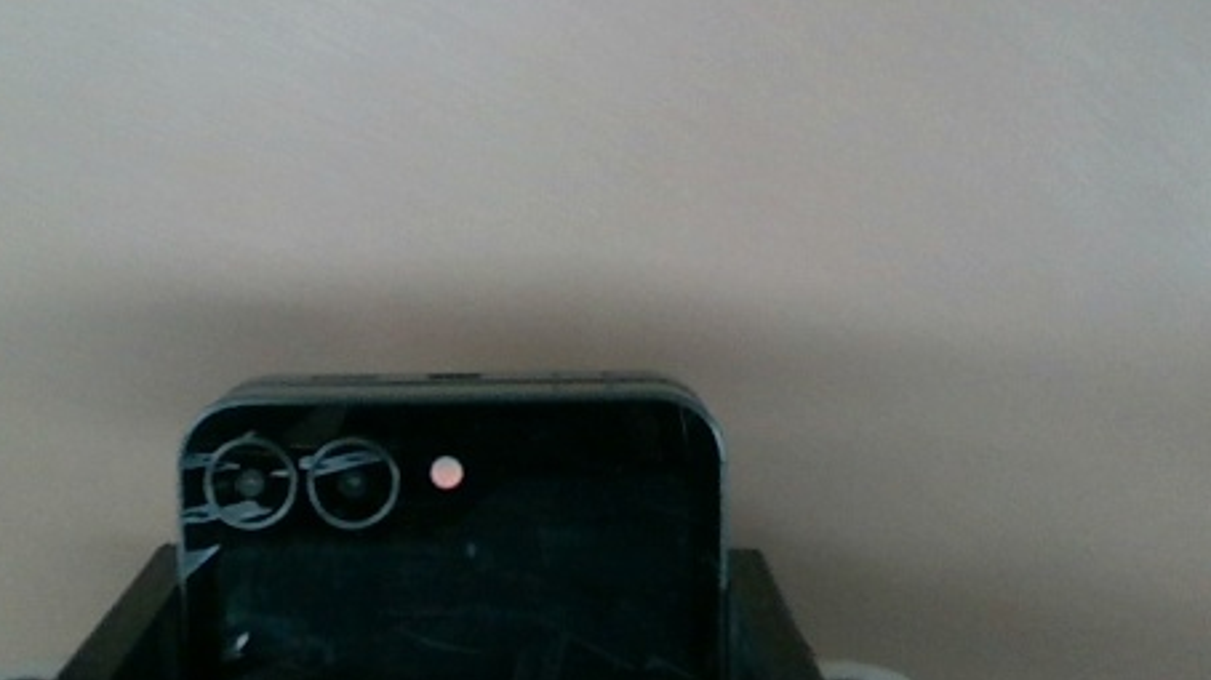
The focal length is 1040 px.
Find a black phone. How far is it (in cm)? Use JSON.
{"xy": [454, 577], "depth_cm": 13.4}
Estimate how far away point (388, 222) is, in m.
0.21
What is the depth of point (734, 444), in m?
0.22
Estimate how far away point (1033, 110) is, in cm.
22.4
